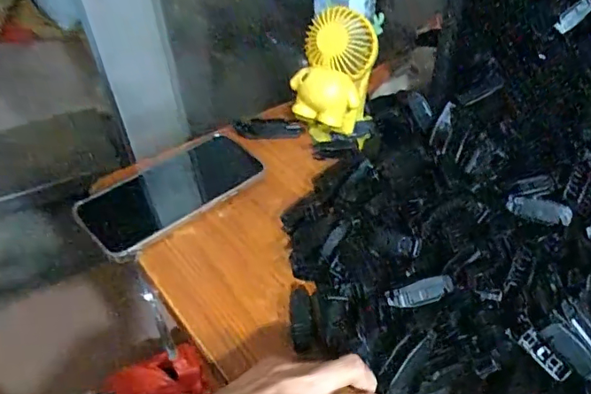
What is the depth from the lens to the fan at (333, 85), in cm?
49.1
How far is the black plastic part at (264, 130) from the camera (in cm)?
54.9
